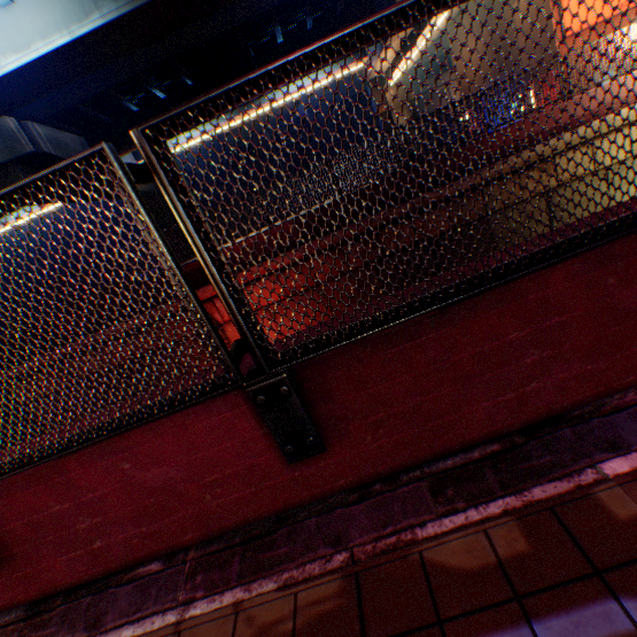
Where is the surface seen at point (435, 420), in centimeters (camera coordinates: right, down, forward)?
(72, 62, 219)

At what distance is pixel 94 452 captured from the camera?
223 centimetres

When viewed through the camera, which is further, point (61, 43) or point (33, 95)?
point (33, 95)

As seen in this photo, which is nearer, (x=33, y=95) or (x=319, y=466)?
(x=319, y=466)

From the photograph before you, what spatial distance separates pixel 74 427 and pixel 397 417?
2.19 metres

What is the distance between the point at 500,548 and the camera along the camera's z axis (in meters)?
1.69

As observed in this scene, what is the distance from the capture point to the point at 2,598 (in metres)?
2.64

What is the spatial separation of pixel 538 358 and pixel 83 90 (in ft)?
75.0

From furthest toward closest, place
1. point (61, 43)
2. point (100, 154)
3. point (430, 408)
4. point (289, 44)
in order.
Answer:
point (289, 44) > point (61, 43) > point (430, 408) > point (100, 154)

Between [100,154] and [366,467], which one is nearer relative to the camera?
[100,154]

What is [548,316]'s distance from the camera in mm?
1968

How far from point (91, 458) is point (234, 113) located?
28643mm

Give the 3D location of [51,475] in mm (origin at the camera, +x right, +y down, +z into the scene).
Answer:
(-1612, 955, 2282)

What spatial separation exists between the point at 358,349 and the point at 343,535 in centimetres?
109

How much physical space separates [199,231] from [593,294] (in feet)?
6.73

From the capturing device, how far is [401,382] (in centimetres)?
210

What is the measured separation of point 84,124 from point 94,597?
82.9 feet

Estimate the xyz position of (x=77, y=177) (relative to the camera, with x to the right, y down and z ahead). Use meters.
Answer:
(-0.97, -0.57, 1.55)

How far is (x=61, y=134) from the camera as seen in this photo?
65.0ft

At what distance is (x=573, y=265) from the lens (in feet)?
6.15

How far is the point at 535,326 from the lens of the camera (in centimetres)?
199

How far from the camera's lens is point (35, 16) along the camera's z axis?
10665 millimetres

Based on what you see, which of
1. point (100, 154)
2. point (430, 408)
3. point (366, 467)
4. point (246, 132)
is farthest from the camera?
point (246, 132)
